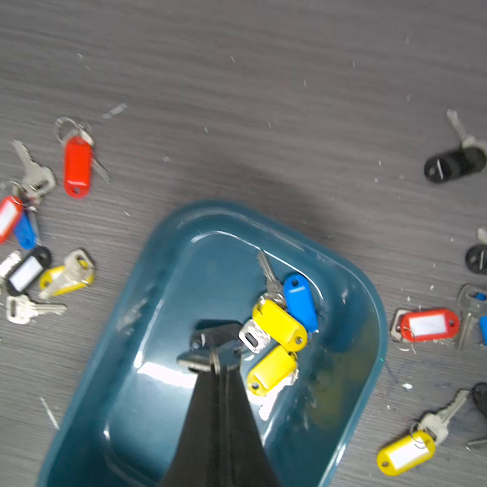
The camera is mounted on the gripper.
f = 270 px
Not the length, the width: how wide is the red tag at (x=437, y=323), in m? My estimate is 0.024 meters.
